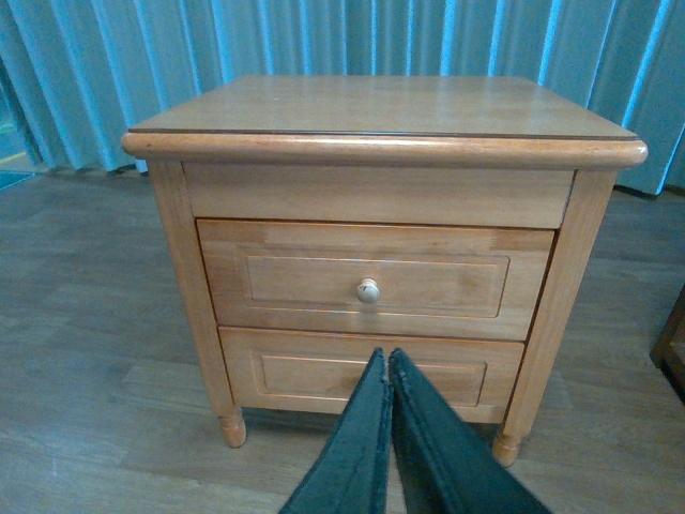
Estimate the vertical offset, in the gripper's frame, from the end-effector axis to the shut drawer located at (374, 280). down: 18.3 cm
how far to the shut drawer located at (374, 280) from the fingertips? 37.1 cm
